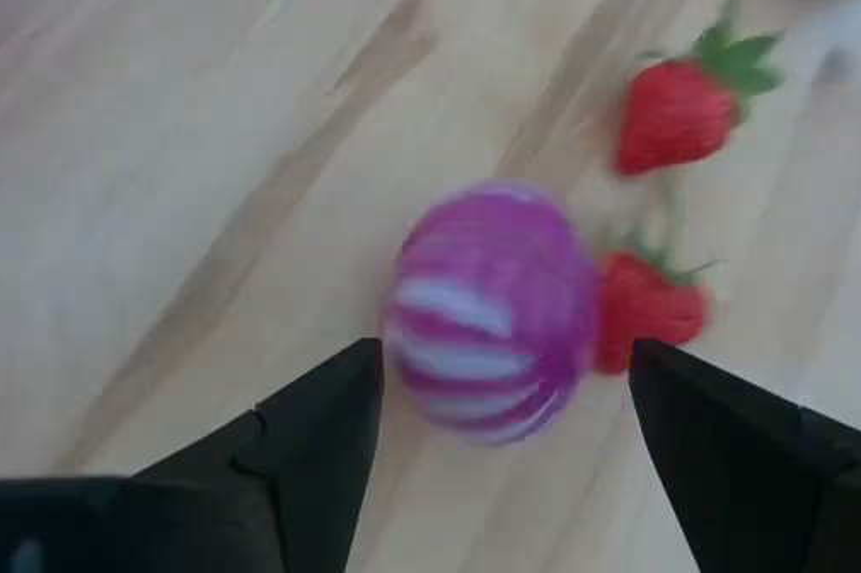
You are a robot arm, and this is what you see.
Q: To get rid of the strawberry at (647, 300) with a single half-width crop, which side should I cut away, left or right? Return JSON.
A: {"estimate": "right"}
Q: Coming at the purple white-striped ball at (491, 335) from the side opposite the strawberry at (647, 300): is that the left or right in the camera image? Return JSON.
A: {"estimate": "left"}
